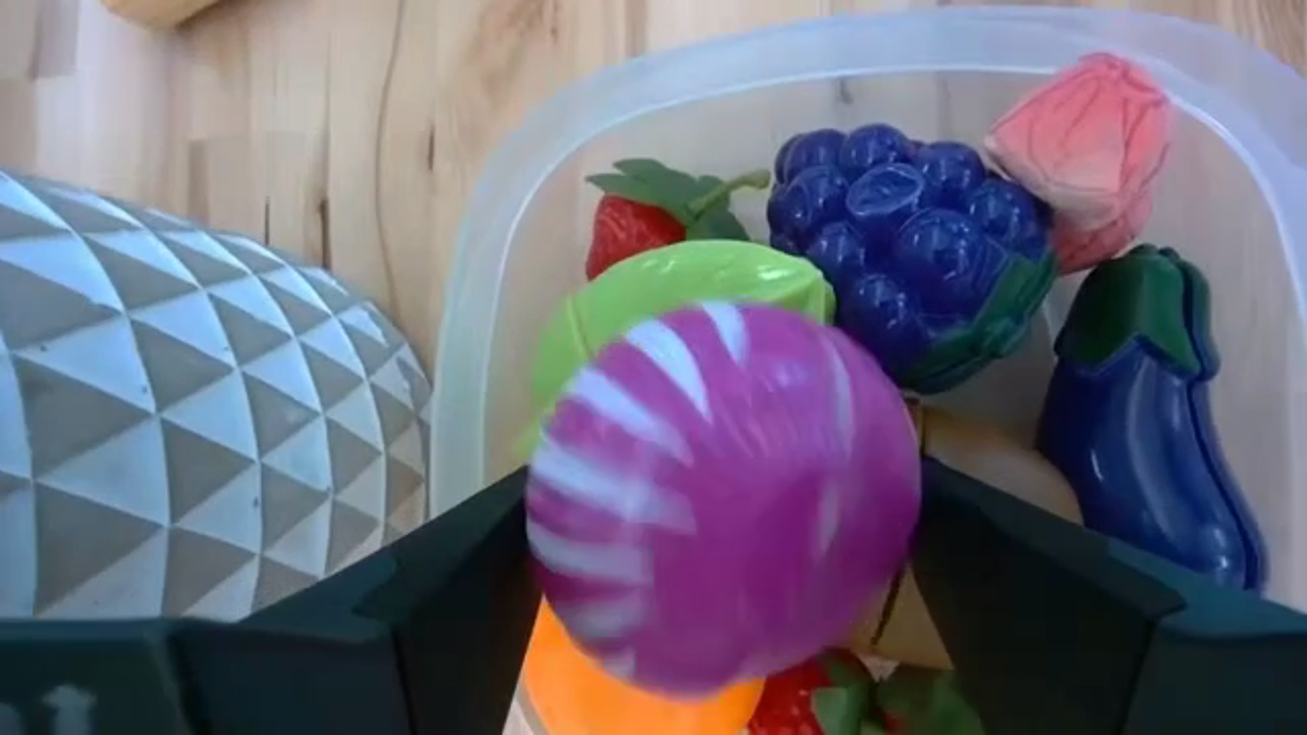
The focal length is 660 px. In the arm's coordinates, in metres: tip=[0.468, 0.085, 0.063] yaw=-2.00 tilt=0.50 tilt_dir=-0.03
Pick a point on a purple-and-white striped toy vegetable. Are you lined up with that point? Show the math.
Purple-and-white striped toy vegetable: at (719, 491)
Going straight down, the gripper lands at: (720, 489)
Gap right in the image: about 0.004 m
Gap up in the image: about 0.002 m
Image right, in the arm's axes = (cos(yaw), sin(yaw)) = (cos(-2.00), sin(-2.00)) = (-0.416, -0.909)
Image up, in the arm's axes = (-sin(yaw), cos(yaw)) = (0.909, -0.416)
Move = gap right * image right + gap up * image up = 0.004 * (-0.416, -0.909) + 0.002 * (0.909, -0.416) = (0.000, -0.004) m
New position = tip + move = (0.468, 0.085) + (0.000, -0.004) = (0.468, 0.081) m
Length of the move = sqrt(0.000^2 + (-0.004)^2) = 0.004 m
Lined up (within 0.02 m)? 0.004 < 0.02, so yes
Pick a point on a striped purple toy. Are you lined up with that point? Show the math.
Striped purple toy: at (611, 509)
Going straight down, the gripper lands at: (720, 489)
Gap right in the image: about -0.009 m
Gap up in the image: about 0.000 m
Image right, in the arm's axes = (cos(yaw), sin(yaw)) = (cos(-2.00), sin(-2.00)) = (-0.416, -0.909)
Image up, in the arm's axes = (-sin(yaw), cos(yaw)) = (0.909, -0.416)
Move = gap right * image right + gap up * image up = -0.009 * (-0.416, -0.909) + 0.000 * (0.909, -0.416) = (0.004, 0.008) m
New position = tip + move = (0.468, 0.085) + (0.004, 0.008) = (0.472, 0.093) m
Length of the move = sqrt(0.004^2 + 0.008^2) = 0.009 m
Lined up (within 0.02 m)? 0.009 < 0.02, so yes
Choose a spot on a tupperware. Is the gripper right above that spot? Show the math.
Tupperware: at (611, 123)
Going straight down, the gripper lands at: (720, 489)
Gap right in the image: about -0.036 m
Gap up in the image: about 0.096 m
Image right, in the arm's axes = (cos(yaw), sin(yaw)) = (cos(-2.00), sin(-2.00)) = (-0.416, -0.909)
Image up, in the arm's axes = (-sin(yaw), cos(yaw)) = (0.909, -0.416)
Move = gap right * image right + gap up * image up = -0.036 * (-0.416, -0.909) + 0.096 * (0.909, -0.416) = (0.102, -0.007) m
New position = tip + move = (0.468, 0.085) + (0.102, -0.007) = (0.570, 0.078) m
Length of the move = sqrt(0.102^2 + (-0.007)^2) = 0.102 m
Lined up (within 0.02 m)? 0.102 >= 0.02, so no
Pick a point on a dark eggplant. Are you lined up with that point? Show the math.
Dark eggplant: at (1144, 417)
Going straight down, the gripper lands at: (720, 489)
Gap right in the image: about 0.075 m
Gap up in the image: about 0.012 m
Image right, in the arm's axes = (cos(yaw), sin(yaw)) = (cos(-2.00), sin(-2.00)) = (-0.416, -0.909)
Image up, in the arm's axes = (-sin(yaw), cos(yaw)) = (0.909, -0.416)
Move = gap right * image right + gap up * image up = 0.075 * (-0.416, -0.909) + 0.012 * (0.909, -0.416) = (-0.020, -0.073) m
New position = tip + move = (0.468, 0.085) + (-0.020, -0.073) = (0.448, 0.012) m
Length of the move = sqrt((-0.020)^2 + (-0.073)^2) = 0.076 m
Lined up (within 0.02 m)? 0.076 >= 0.02, so no
